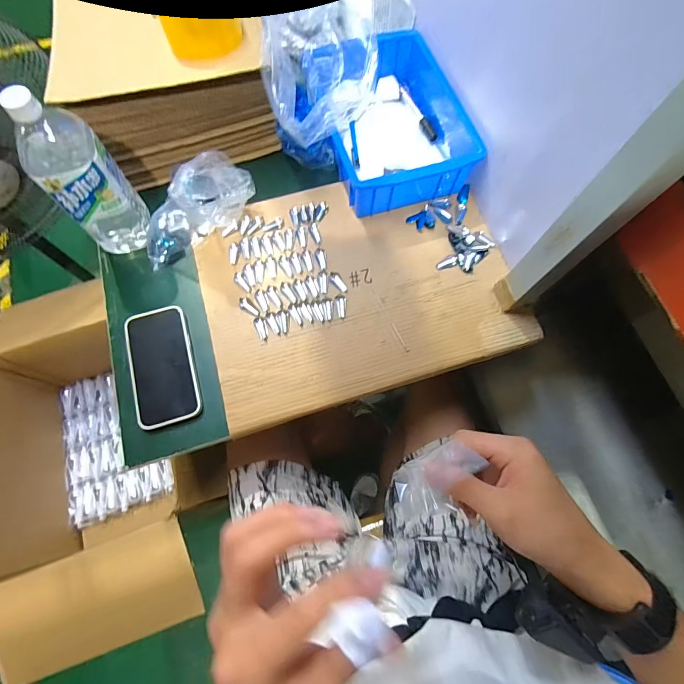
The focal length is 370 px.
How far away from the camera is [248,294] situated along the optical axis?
543 mm

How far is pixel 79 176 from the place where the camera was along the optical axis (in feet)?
1.412

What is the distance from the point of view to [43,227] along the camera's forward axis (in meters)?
0.932

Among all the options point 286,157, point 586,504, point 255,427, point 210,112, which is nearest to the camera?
point 255,427

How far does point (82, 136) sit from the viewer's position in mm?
445

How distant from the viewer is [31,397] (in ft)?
2.462

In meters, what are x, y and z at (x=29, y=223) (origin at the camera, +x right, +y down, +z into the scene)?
(-0.778, -0.295, 0.909)

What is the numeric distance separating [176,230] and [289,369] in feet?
0.940

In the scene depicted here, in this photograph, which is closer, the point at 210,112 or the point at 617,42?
the point at 617,42

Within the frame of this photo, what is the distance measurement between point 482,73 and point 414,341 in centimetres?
36.9

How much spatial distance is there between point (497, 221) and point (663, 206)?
238 mm

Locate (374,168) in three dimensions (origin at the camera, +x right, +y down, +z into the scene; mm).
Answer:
(54, -293, 618)

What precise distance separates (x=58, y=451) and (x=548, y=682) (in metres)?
0.921

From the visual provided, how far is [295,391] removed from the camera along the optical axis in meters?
0.503

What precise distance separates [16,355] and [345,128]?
0.735 meters

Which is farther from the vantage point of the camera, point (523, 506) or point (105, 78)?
point (105, 78)

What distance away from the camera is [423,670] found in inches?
13.00

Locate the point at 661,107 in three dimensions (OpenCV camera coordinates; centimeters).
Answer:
(24.0, -17.6, 27.4)

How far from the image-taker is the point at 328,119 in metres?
0.543

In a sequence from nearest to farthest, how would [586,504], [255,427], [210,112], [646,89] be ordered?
[646,89] → [255,427] → [210,112] → [586,504]

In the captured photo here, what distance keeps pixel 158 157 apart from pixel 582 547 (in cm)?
70.0

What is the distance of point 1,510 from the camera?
0.654m

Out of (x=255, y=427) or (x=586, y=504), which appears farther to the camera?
(x=586, y=504)
